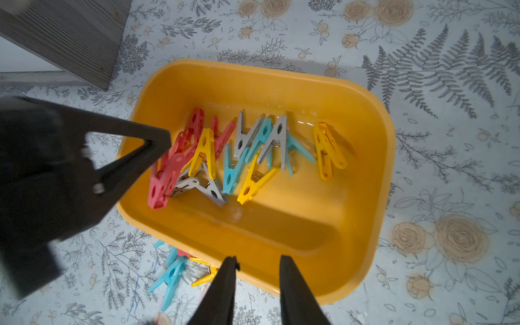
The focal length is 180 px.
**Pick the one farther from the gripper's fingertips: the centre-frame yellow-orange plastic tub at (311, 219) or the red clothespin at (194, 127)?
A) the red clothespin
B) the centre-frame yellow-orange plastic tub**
A) the red clothespin

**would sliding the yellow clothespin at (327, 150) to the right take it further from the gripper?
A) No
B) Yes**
B) Yes

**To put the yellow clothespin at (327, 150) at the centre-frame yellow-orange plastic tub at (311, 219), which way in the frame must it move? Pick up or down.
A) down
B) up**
A) down

